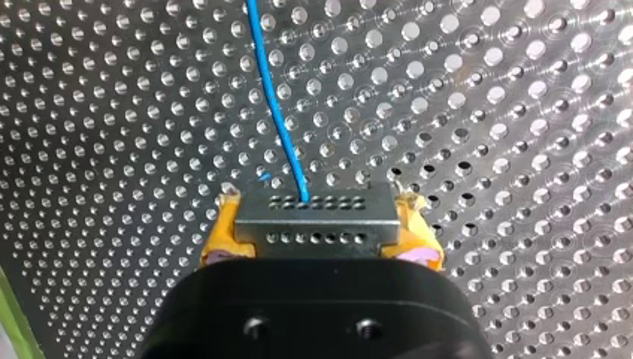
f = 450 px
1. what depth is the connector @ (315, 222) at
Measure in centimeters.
About 11.5 centimeters.
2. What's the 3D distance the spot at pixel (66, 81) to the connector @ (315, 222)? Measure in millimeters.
That's roughly 291 millimeters.
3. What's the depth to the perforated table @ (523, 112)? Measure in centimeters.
Looks like 24.1 centimeters.
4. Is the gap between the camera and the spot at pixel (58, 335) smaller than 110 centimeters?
Yep
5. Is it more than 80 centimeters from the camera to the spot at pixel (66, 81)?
Nope
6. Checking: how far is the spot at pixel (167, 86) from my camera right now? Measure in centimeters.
30.1 centimeters, roughly.
